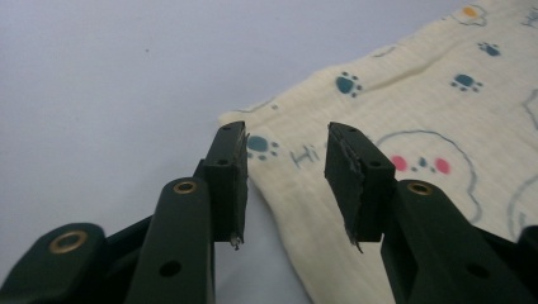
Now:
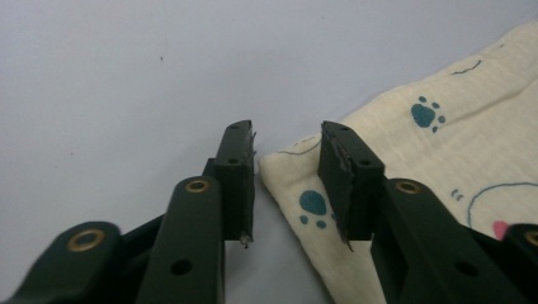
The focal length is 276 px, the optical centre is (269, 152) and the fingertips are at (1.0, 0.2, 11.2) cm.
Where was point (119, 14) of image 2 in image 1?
[112, 18]
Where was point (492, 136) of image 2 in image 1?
[399, 100]
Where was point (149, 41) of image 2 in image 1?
[137, 38]
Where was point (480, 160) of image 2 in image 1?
[388, 117]
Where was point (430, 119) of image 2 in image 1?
[350, 87]
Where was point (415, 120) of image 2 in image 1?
[338, 88]
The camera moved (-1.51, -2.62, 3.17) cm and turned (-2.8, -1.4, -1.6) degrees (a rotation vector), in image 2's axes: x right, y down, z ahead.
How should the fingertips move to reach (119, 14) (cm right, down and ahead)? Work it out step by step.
In image 1: (112, 18)
Lens distortion: small
Corrected for the turn = (112, 18) rotated by (2.8, 1.4, 1.6) degrees = (121, -1)
Disparity in y = -1 - 14 = -15 px
Pixels from centre = -1 - 152 = -153 px
Depth = (focal length * move down - pixels from centre * move ahead) / disparity = (276 * (-2.62) - (-153) * 3.17) / (-15) = (-723.12 - (-485.01)) / (-15) = -238.11 / (-15) = 15.9 cm
Right of the camera = (x - centre x) * depth / focal length = (119 - 269) * 15.9 / 276 = -8.6 cm
Down from the camera = (y - centre y) * depth / focal length = (14 - 152) * 15.9 / 276 = -8.0 cm
From the fingertips = (right, down, depth) - fingertips = (-8.6, -8.0, 15.9) - (1.0, 0.2, 11.2) = (-9.6, -8.2, 4.7) cm
Would the fingertips close on that exact spot? no
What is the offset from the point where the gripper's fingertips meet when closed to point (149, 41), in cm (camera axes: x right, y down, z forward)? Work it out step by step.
In image 1: (137, 38)
Lens distortion: small
Corrected for the turn = (137, 38) rotated by (2.8, 1.4, 1.6) degrees = (146, 20)
Disparity in y = 20 - 41 = -21 px
Pixels from centre = 20 - 152 = -132 px
Depth = (focal length * move down - pixels from centre * move ahead) / disparity = (276 * (-2.62) - (-132) * 3.17) / (-21) = (-723.12 - (-418.44)) / (-21) = -304.68 / (-21) = 14.5 cm
Right of the camera = (x - centre x) * depth / focal length = (149 - 269) * 14.5 / 276 = -6.3 cm
Down from the camera = (y - centre y) * depth / focal length = (41 - 152) * 14.5 / 276 = -5.8 cm
From the fingertips = (right, down, depth) - fingertips = (-6.3, -5.8, 14.5) - (1.0, 0.2, 11.2) = (-7.3, -6.0, 3.3) cm
Would the fingertips close on that exact spot? no
